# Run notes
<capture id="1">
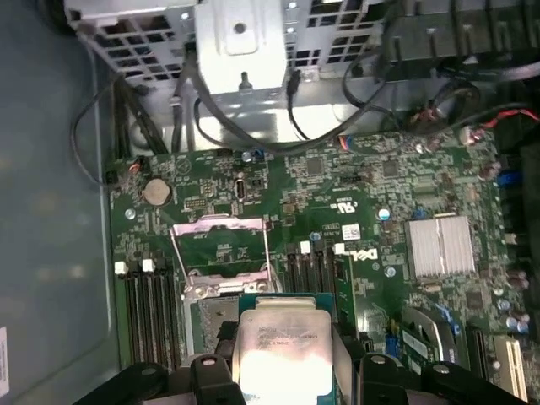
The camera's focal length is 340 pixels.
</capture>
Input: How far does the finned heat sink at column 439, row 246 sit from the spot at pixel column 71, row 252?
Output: The spot at pixel column 71, row 252 and the finned heat sink at column 439, row 246 sit about 25.2cm from each other.
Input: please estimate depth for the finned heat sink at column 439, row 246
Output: The camera is separated from the finned heat sink at column 439, row 246 by 24.4cm.
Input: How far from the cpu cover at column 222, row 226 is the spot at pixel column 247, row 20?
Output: The real-world distance between the spot at pixel column 247, row 20 and the cpu cover at column 222, row 226 is approximately 14.1cm.
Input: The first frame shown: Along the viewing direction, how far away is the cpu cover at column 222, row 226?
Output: The depth of the cpu cover at column 222, row 226 is 25.7cm.
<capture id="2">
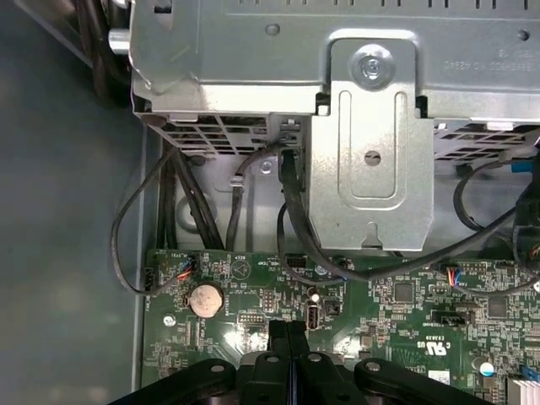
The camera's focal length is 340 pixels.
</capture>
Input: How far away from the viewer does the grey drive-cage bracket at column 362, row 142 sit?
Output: From the lens, the grey drive-cage bracket at column 362, row 142 is about 13.1cm away.
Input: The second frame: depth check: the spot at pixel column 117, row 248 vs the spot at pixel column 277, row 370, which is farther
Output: Of the spot at pixel column 117, row 248 and the spot at pixel column 277, row 370, the one farther from the camera is the spot at pixel column 117, row 248.
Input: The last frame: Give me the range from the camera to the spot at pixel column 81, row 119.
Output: The camera depth at the spot at pixel column 81, row 119 is 14.2cm.
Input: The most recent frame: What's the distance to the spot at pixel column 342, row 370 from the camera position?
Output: The depth of the spot at pixel column 342, row 370 is 10.9cm.
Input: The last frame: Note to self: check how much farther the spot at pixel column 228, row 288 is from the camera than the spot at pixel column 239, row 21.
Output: Behind the spot at pixel column 239, row 21, at a greater camera distance, sits the spot at pixel column 228, row 288, by 7.6cm.
